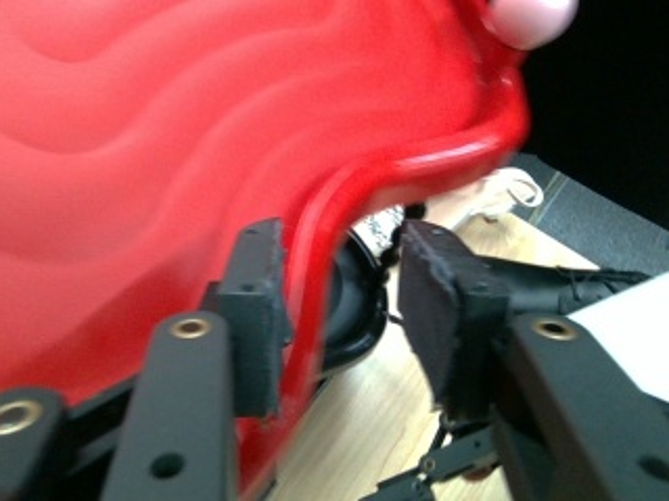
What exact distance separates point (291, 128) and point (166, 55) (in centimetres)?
4.6

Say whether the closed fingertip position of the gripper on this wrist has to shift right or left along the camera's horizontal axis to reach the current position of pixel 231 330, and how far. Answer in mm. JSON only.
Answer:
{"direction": "left", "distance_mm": 18}

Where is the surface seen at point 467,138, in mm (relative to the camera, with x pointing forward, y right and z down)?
(176, 50, -42)

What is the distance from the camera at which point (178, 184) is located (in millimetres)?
129

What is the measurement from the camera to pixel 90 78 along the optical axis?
12.0 cm

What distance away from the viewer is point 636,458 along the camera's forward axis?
0.053 m

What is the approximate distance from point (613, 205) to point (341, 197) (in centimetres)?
175.2

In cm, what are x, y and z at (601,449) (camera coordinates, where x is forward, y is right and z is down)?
(5.4, 3.0, 2.3)

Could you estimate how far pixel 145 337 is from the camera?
0.384 ft

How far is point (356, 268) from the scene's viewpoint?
15.18 inches

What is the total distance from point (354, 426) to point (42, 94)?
15.06 inches

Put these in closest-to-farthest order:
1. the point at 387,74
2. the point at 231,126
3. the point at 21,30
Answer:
the point at 21,30 < the point at 231,126 < the point at 387,74

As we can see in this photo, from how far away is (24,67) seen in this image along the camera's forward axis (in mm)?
110

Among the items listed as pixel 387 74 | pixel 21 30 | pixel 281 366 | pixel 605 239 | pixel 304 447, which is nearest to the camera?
pixel 281 366

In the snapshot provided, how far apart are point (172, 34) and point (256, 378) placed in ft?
0.372

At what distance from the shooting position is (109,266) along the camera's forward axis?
114 mm

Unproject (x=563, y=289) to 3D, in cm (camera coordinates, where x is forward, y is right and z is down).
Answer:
(46.0, 22.2, 3.8)

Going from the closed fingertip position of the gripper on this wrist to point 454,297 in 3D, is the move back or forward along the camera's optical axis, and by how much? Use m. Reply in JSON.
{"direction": "back", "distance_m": 0.028}

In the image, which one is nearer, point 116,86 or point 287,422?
point 287,422

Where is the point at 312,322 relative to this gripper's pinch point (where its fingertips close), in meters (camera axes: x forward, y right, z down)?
(0.004, -0.006, 0.016)

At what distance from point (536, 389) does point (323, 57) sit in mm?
146

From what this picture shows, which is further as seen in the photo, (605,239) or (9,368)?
(605,239)

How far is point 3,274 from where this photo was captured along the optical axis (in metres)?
0.099

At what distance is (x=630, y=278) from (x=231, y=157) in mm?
447

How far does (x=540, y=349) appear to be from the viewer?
71mm

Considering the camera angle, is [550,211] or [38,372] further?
[550,211]

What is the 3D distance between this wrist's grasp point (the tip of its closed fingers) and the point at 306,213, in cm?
3.2
